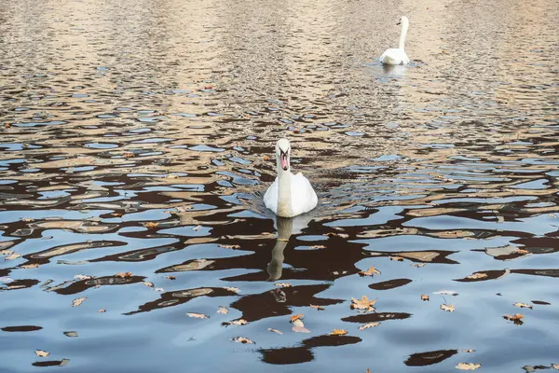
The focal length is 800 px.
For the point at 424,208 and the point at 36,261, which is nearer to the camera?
the point at 36,261

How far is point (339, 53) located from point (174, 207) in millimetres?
21052

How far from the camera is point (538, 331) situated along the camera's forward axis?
8.49 meters

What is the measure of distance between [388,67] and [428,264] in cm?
1931

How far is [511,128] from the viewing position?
62.0 ft

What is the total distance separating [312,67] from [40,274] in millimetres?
20127

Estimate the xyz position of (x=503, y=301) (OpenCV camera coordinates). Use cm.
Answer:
(256, 132, 921)

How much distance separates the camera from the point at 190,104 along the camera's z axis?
842 inches

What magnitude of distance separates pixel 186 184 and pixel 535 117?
10391mm

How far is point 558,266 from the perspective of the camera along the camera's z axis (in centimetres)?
1026

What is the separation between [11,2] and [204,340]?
48.0 meters

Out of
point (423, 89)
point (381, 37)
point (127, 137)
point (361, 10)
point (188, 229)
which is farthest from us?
point (361, 10)

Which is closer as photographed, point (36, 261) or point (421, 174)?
point (36, 261)

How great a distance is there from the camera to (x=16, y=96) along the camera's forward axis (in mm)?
21734

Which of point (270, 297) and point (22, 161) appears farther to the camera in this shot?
point (22, 161)

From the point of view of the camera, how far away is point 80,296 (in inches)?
361

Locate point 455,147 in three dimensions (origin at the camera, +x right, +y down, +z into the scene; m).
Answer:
(3.65, -0.80, 16.73)

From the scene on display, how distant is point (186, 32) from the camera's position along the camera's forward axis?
38.7 m

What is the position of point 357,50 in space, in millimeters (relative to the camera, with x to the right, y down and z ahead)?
(3241, -5648, 33531)

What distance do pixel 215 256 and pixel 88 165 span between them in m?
5.25

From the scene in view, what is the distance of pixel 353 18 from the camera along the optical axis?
48.8 meters

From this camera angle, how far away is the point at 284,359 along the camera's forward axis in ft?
25.8

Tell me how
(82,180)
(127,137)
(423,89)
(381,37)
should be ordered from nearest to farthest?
(82,180) < (127,137) < (423,89) < (381,37)
